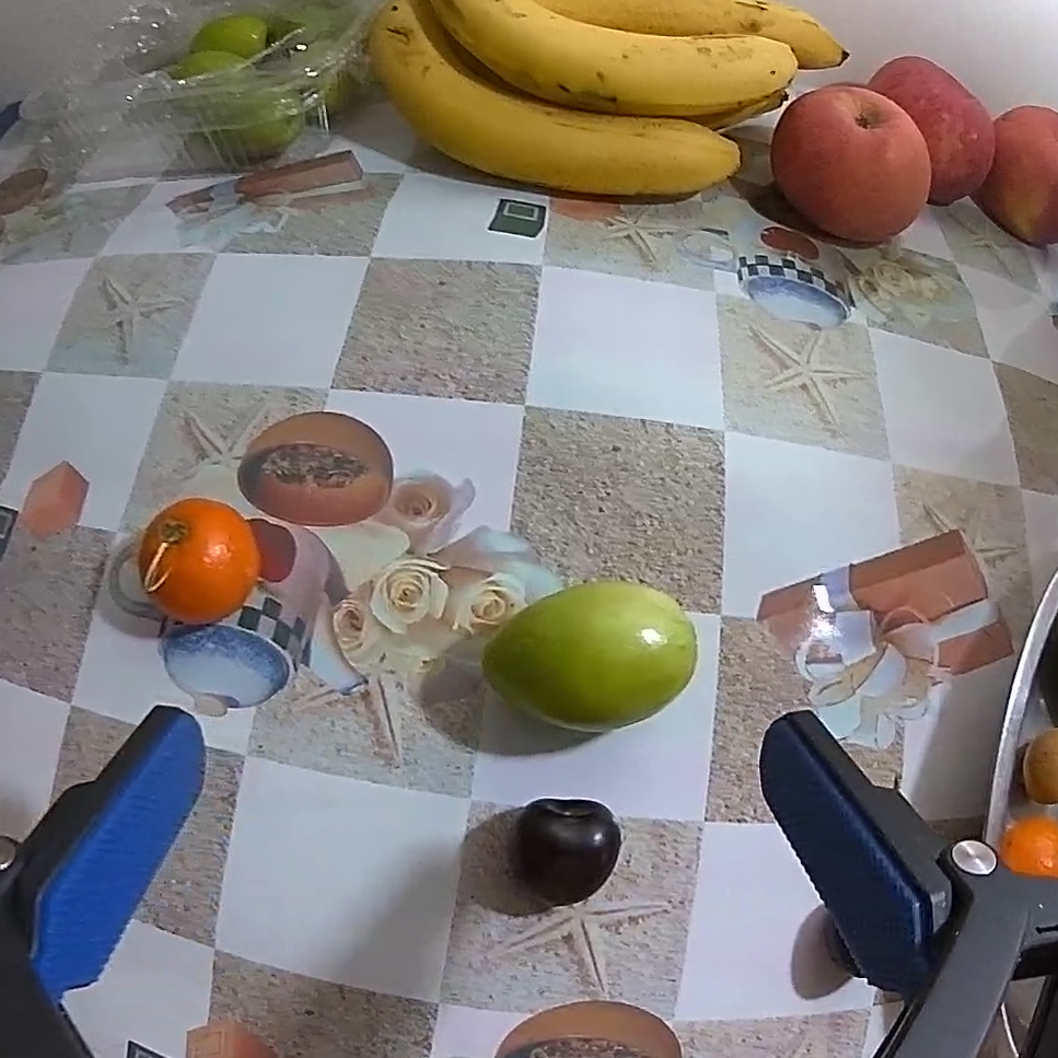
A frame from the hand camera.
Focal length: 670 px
- Camera-to-green fruit at column 602, row 654 range?
- 6.1in
- Camera-to-dark fruit at column 565, row 843 range?
- 5.9in
- Camera-to-green apple at column 243, row 37 range?
- 11.5in
- The green fruit at column 602, row 654 — how wide is it in reality?
- 1.5in
- Length of the green fruit at column 602, row 654 (longest side)?
- 2.1in
- How far apart are the green fruit at column 602, row 654 and the green apple at column 243, row 37 in real space, point to point?
- 14.5in
